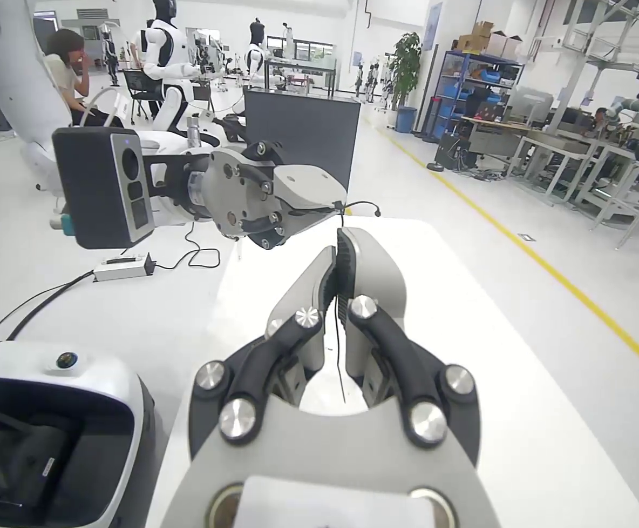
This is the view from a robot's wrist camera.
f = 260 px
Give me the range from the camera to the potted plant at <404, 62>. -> about 4.83m
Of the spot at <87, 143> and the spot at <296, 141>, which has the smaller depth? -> the spot at <87, 143>
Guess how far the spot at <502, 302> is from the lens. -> about 1.59m
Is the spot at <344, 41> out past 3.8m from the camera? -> yes
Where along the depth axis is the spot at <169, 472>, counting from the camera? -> about 0.29m
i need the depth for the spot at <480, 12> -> about 3.77m
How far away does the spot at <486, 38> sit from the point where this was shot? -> about 3.59m
